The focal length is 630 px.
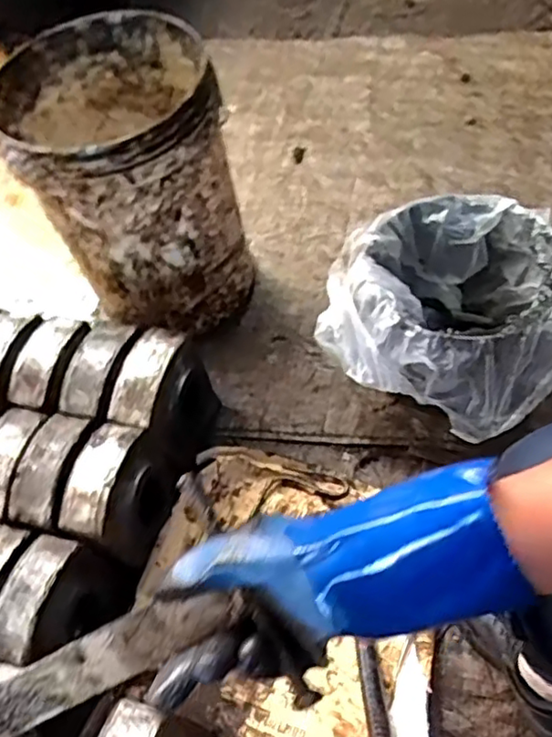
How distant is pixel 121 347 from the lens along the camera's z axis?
35.79 inches

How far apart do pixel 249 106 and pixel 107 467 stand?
86.0 cm

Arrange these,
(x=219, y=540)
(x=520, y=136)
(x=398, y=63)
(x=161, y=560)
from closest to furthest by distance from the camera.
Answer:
1. (x=219, y=540)
2. (x=161, y=560)
3. (x=520, y=136)
4. (x=398, y=63)

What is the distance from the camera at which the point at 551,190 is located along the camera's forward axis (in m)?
1.076

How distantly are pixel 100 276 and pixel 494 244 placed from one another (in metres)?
0.575

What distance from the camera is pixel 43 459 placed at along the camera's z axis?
82.7 cm

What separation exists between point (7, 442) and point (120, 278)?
0.964 feet

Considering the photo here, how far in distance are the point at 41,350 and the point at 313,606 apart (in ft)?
2.314

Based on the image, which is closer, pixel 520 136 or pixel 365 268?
pixel 365 268

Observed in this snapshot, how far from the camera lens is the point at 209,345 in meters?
1.069

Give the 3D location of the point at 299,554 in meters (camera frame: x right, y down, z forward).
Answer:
(0.013, 0.100, 0.326)

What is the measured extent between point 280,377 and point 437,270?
28.4cm

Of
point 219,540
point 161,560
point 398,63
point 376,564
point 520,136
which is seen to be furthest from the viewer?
point 398,63

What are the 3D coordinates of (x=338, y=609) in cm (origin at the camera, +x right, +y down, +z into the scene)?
(3.3, 13.0, 31.9)

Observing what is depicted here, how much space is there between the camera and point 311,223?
1209mm

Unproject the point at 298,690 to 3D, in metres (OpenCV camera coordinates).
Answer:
(0.013, 0.191, 0.342)

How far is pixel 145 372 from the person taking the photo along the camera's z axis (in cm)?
88.2

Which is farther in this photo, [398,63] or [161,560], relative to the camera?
[398,63]

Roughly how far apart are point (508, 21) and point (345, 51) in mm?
301

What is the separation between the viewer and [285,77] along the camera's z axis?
1385mm

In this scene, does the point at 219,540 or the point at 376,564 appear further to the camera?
the point at 219,540

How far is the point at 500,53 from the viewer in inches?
49.16

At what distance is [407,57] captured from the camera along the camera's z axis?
131.9 cm
